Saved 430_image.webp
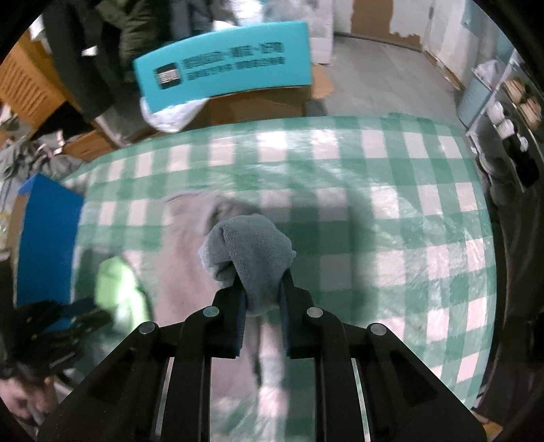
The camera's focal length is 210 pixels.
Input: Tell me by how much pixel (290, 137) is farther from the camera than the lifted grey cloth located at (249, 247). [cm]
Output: 11.9
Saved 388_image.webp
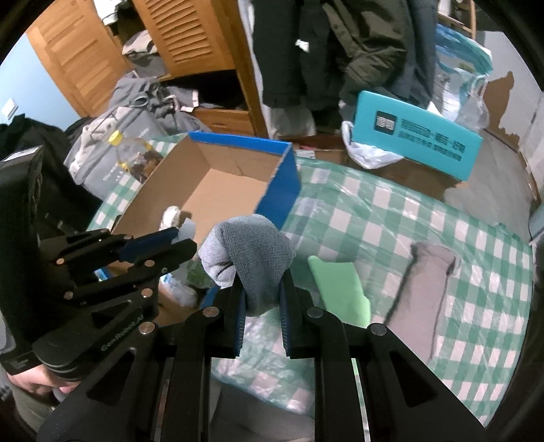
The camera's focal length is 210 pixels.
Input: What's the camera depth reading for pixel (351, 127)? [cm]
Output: 47.1
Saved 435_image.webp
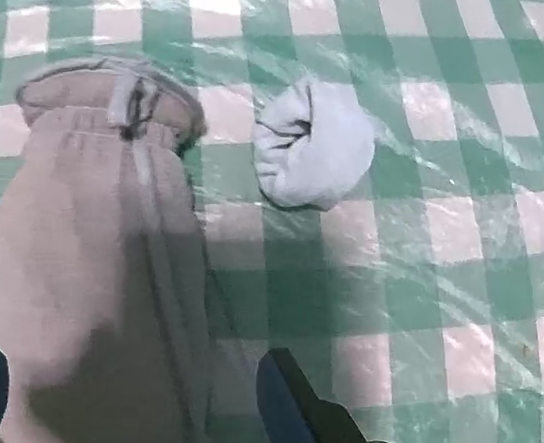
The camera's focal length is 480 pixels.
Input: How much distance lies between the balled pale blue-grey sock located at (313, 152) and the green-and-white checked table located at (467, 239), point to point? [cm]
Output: 10.2
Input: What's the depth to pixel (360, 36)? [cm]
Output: 28.2
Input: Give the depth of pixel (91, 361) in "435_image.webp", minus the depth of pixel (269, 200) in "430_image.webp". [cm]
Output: -3.9
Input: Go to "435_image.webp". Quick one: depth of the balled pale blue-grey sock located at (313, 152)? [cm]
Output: 21.9
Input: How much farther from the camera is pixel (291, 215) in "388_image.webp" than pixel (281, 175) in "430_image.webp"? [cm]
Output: 12.4
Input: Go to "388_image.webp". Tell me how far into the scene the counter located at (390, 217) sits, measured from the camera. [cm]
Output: 31.1
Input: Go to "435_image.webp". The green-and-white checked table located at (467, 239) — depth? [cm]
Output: 25.1
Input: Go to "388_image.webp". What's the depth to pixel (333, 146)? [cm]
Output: 74.3
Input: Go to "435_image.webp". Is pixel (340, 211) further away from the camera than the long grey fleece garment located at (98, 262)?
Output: Yes
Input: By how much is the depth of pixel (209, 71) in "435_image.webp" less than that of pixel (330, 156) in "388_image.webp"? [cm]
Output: 41.9
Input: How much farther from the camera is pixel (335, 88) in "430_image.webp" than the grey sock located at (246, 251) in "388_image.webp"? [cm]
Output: 64.1
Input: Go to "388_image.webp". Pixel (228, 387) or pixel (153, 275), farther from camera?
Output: pixel (228, 387)
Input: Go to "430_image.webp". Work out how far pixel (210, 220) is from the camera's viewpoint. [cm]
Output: 16.2
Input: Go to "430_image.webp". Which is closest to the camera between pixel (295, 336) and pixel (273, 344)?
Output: pixel (295, 336)
